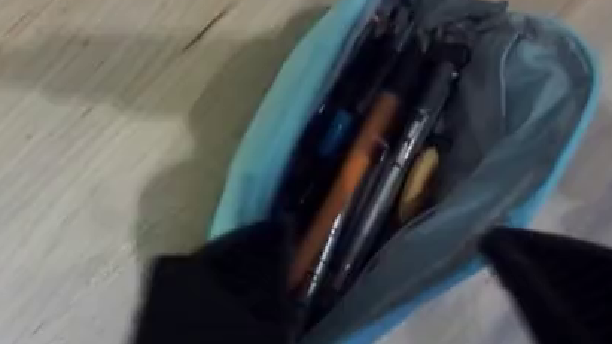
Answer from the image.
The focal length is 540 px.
Depth to pixel (11, 273), please. Give it in centimetres. Answer in a sentence.
Answer:
Pixel (11, 273) sits 24.3 centimeters from the camera.
Depth to pixel (401, 231), please. Give it in centimetres. Answer in a sentence.
Answer:
Pixel (401, 231) sits 24.0 centimeters from the camera.
Depth to pixel (483, 148), please. Give it in centimetres. Answer in a sentence.
Answer:
Pixel (483, 148) sits 25.8 centimeters from the camera.
